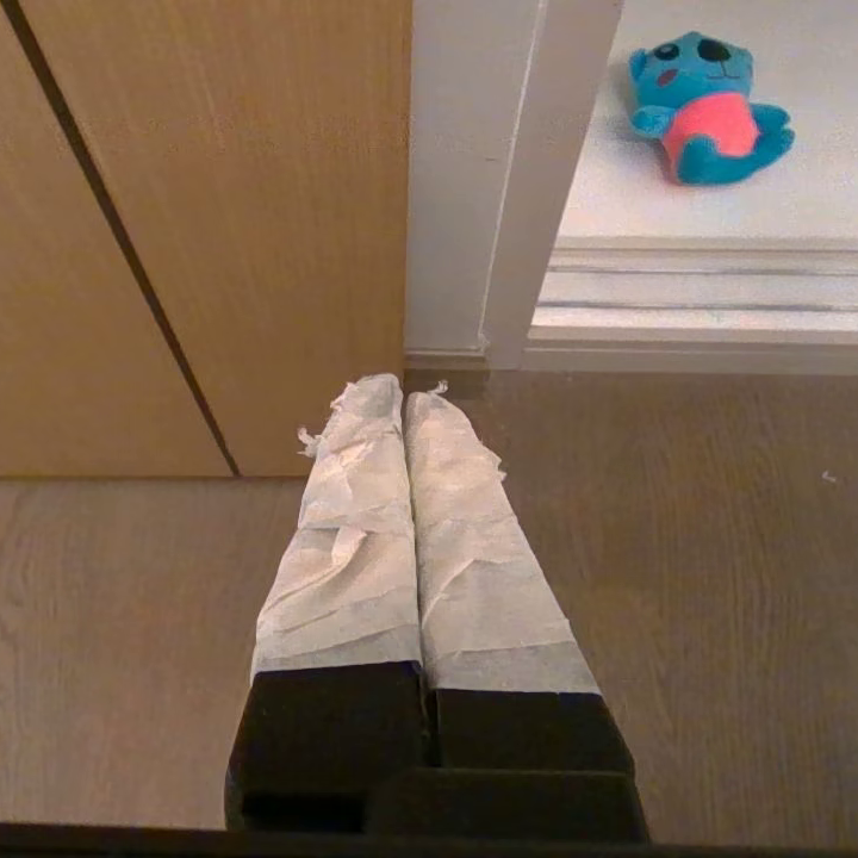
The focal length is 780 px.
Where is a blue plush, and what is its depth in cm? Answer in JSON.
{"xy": [726, 135], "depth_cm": 73.6}
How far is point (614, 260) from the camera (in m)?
0.775
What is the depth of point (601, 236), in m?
0.781
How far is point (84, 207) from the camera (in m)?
0.413
